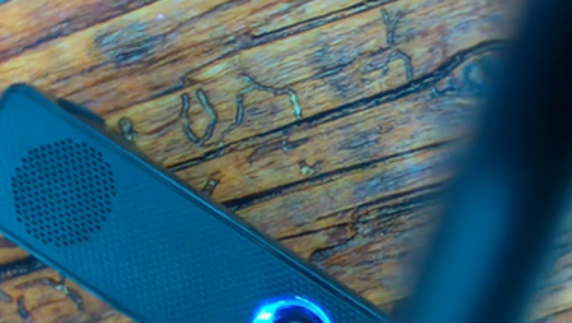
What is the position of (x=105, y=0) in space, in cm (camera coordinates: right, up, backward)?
(-9.0, 8.0, -34.5)

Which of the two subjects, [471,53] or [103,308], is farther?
[103,308]

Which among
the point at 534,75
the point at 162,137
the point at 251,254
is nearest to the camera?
the point at 251,254

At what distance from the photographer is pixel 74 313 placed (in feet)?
1.167

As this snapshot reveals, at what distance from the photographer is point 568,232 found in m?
0.325

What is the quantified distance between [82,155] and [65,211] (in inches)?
0.98

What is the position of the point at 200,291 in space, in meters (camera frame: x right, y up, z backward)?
(-0.036, -0.055, -0.287)

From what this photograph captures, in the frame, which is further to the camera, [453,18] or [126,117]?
[126,117]

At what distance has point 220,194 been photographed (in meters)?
0.344

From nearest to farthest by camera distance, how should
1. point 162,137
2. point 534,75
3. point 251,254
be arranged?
1. point 251,254
2. point 534,75
3. point 162,137

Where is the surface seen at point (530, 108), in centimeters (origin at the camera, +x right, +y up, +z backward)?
(11.7, 2.5, -32.5)

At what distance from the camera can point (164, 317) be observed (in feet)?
0.947

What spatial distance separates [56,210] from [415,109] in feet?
0.559

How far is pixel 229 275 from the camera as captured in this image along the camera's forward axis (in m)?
0.286

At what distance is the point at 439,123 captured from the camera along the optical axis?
12.95 inches

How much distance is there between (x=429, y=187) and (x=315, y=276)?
0.082 meters

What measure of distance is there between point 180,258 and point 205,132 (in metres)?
0.078

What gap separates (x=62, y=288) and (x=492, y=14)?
0.835ft

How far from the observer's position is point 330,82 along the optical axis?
0.334 meters

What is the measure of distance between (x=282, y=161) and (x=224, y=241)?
68mm

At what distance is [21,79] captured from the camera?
1.156ft

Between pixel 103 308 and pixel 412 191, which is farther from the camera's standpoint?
pixel 103 308

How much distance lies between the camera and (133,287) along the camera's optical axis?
28.9 cm
